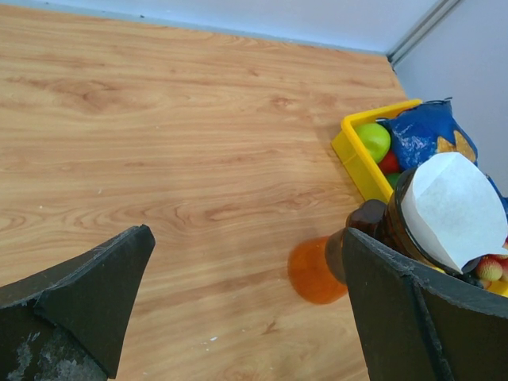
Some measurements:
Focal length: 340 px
Ignoring sideways offset, the paper at <451, 204> is ahead of the fingertips along the gripper's pointing direction by 9.6 centimetres.
The horizontal offset in the image from the tool tip to the paper at <451, 204> is 17.7 centimetres to the right.
